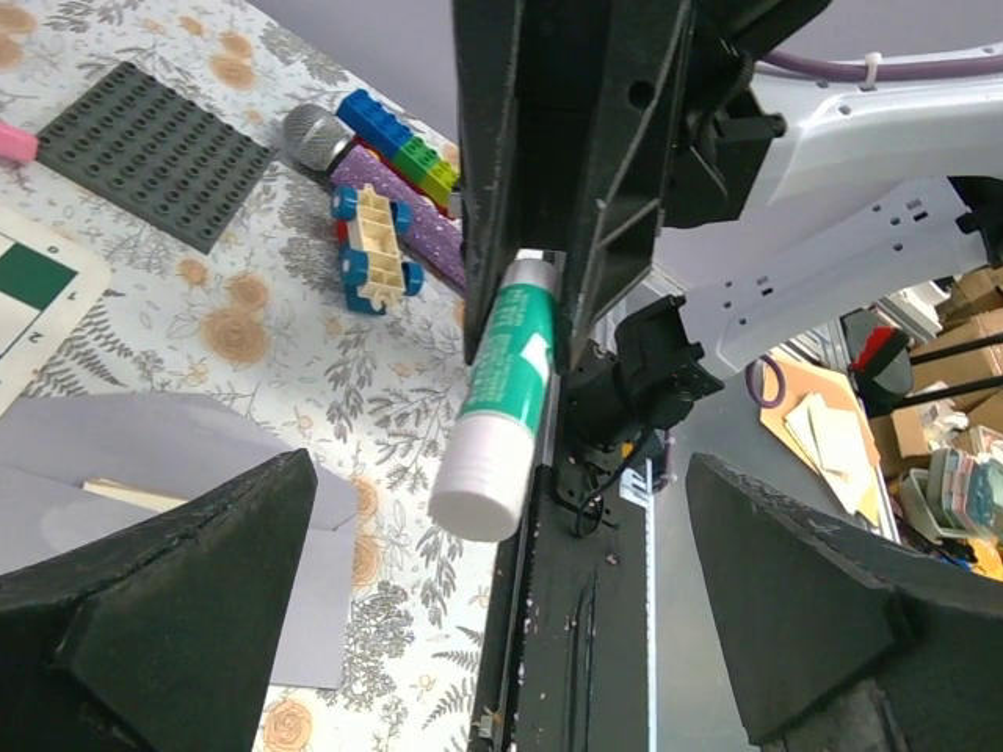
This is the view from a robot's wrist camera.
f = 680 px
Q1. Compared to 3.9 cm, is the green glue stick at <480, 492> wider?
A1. No.

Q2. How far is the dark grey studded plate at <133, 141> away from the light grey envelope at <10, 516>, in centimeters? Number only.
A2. 28.7

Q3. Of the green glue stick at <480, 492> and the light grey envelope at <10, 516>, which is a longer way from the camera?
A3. light grey envelope

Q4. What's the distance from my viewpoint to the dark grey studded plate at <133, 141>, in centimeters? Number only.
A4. 48.9

